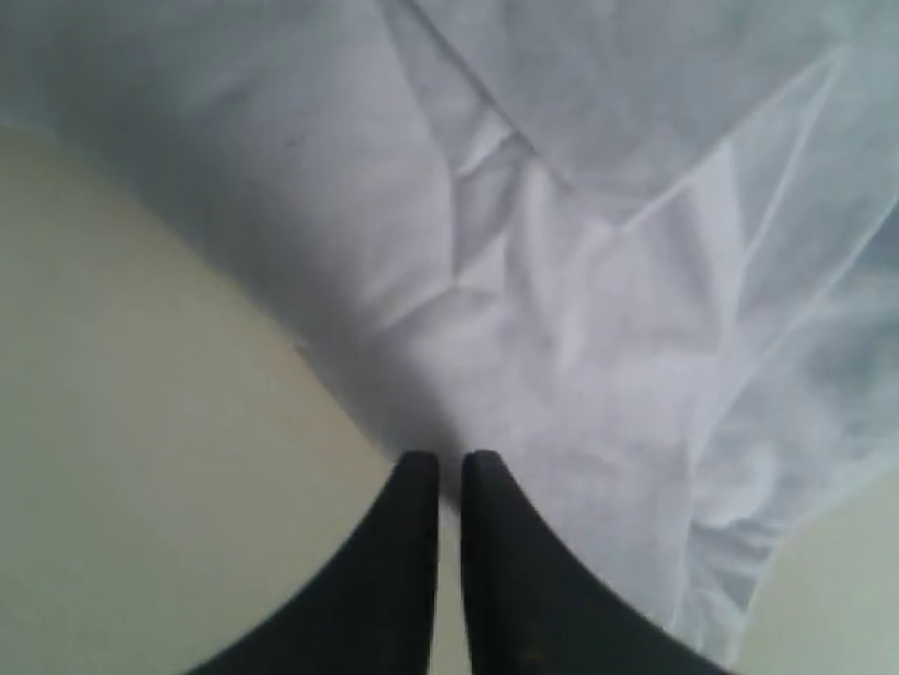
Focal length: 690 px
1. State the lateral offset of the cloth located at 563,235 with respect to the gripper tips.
right: 2.6 cm
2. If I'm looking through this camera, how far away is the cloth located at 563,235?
~15.1 cm
